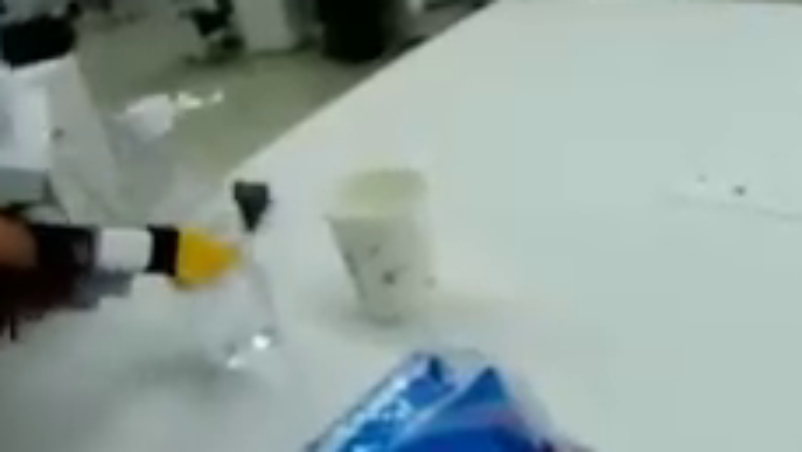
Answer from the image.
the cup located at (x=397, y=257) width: 5.3 centimetres.
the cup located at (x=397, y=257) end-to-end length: 9.9 centimetres.
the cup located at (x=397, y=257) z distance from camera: 44.8 centimetres.
